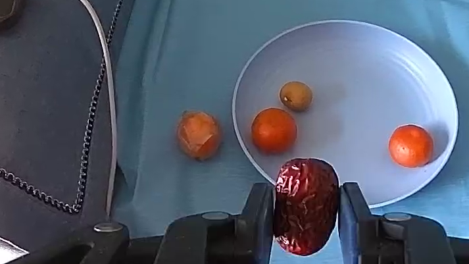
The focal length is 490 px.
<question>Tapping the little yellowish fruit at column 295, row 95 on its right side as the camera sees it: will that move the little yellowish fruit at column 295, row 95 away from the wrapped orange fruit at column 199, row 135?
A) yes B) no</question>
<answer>B)</answer>
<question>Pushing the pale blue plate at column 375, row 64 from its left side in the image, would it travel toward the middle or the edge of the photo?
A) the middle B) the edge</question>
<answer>B)</answer>
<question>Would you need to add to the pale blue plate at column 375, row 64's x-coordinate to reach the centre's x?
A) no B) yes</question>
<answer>A)</answer>
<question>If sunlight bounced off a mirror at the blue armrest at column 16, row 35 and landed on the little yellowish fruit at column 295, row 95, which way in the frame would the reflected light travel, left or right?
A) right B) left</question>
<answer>A)</answer>
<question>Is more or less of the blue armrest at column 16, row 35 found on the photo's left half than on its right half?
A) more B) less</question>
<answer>A)</answer>
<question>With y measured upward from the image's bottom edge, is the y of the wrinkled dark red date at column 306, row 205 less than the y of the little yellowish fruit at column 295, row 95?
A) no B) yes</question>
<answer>B)</answer>
